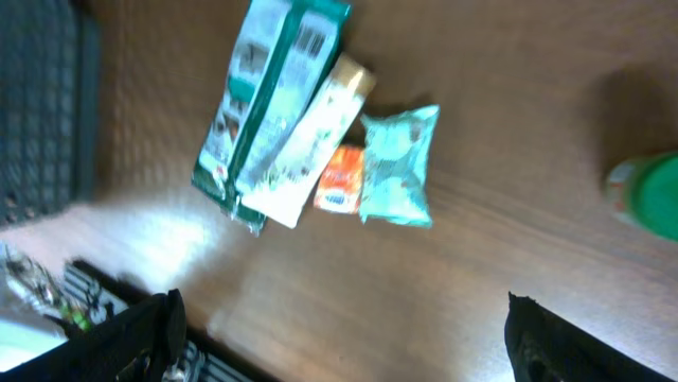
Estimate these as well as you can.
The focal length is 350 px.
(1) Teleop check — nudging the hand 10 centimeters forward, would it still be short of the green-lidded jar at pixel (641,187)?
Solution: Yes.
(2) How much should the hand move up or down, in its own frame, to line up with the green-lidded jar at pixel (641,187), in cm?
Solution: 3.1 centimeters down.
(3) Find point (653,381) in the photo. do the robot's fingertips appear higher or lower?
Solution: Higher.
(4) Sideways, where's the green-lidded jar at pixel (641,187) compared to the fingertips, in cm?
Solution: 22.5 centimeters to the right.
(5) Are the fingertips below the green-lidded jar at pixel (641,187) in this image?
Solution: Yes.
